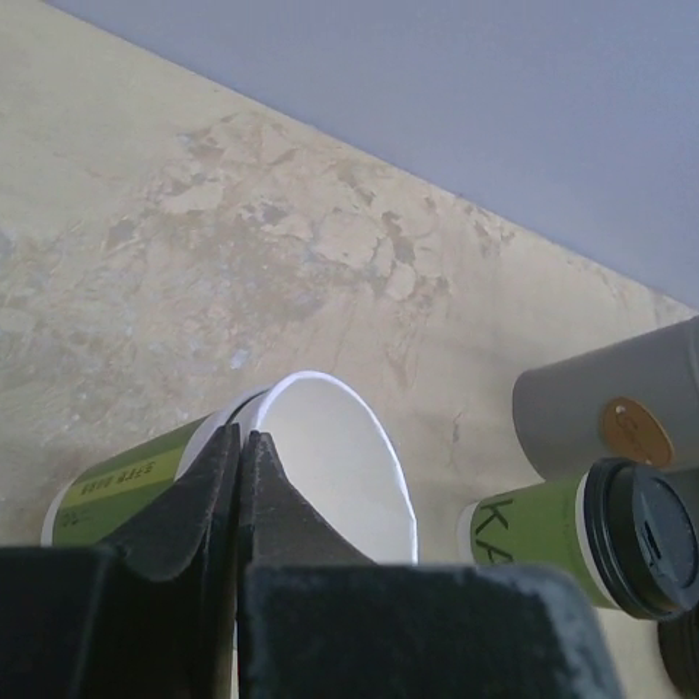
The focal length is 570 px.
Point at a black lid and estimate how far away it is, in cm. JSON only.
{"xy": [653, 535], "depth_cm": 30.7}
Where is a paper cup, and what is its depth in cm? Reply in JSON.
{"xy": [335, 452], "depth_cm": 19.6}
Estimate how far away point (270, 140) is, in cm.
41.3
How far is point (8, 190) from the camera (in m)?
0.289
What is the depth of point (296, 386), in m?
0.175
